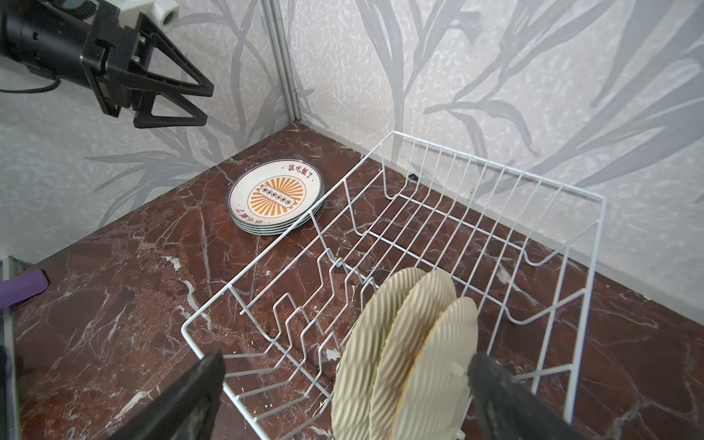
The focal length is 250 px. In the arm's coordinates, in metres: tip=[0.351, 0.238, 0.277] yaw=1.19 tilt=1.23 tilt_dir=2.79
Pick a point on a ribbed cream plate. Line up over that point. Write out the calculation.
Ribbed cream plate: at (355, 370)
Where the gripper would land: (358, 423)
Error right in the image ≈ -0.001 m
Error up in the image ≈ 0.029 m
Image right, in the arm's axes = (cos(yaw), sin(yaw)) = (cos(1.19), sin(1.19)) = (0.372, 0.928)
Image up, in the arm's axes = (-sin(yaw), cos(yaw)) = (-0.928, 0.372)
Move = error right × image right + error up × image up = -0.001 × (0.372, 0.928) + 0.029 × (-0.928, 0.372) = (-0.027, 0.010) m
New position = tip + move = (0.351, 0.238) + (-0.027, 0.010) = (0.324, 0.248) m
Distance to move = √((-0.027)² + 0.010²) = 0.029 m
Lined up already (within 0.02 m)? 0.029 ≥ 0.02, so no
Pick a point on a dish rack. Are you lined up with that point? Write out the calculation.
Dish rack: at (429, 206)
Where the gripper would land: (358, 423)
Error right in the image ≈ 0.146 m
Error up in the image ≈ 0.331 m
Image right, in the arm's axes = (cos(yaw), sin(yaw)) = (cos(1.19), sin(1.19)) = (0.372, 0.928)
Image up, in the arm's axes = (-sin(yaw), cos(yaw)) = (-0.928, 0.372)
Move = error right × image right + error up × image up = 0.146 × (0.372, 0.928) + 0.331 × (-0.928, 0.372) = (-0.253, 0.259) m
New position = tip + move = (0.351, 0.238) + (-0.253, 0.259) = (0.098, 0.497) m
Distance to move = √((-0.253)² + 0.259²) = 0.362 m
Lined up (within 0.02 m)? 0.362 ≥ 0.02, so no
